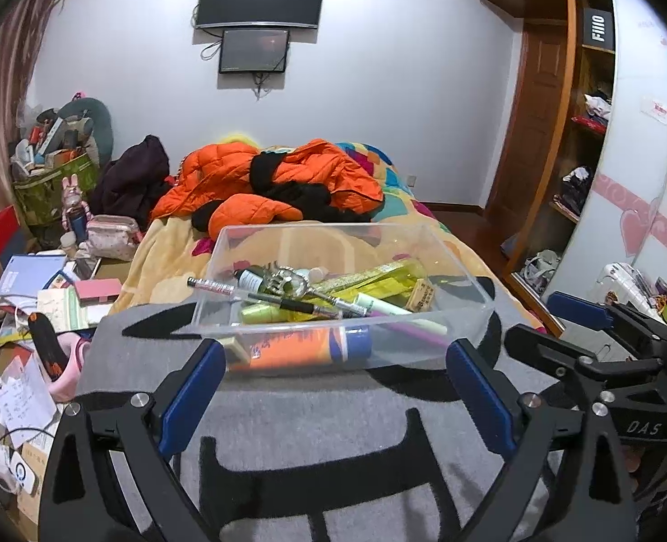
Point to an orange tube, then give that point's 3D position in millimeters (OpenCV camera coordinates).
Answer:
(287,349), at (-40, 68, 231)

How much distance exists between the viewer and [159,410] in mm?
62

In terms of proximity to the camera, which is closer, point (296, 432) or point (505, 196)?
point (296, 432)

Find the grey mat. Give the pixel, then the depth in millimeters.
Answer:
(336, 415), 212 millimeters

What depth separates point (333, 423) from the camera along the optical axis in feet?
0.673

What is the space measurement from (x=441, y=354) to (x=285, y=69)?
1.732 metres

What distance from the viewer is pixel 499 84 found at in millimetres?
1630

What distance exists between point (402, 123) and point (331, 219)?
4.961 ft

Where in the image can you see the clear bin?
[463, 261]

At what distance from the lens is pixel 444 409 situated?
0.713 ft

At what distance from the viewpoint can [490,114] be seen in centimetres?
180.7

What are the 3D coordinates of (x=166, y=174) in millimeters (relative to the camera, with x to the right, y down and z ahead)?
(-631, -357, 861)

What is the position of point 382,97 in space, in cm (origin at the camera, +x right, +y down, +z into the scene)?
(32.6, -117.3, 159.5)

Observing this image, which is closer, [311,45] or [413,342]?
[413,342]

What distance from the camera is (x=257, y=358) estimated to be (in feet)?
0.741

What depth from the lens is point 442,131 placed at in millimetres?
1849

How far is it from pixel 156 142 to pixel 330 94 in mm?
1175

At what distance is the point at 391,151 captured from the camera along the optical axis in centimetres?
187.6

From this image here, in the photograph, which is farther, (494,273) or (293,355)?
(494,273)

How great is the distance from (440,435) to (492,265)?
1.818 metres
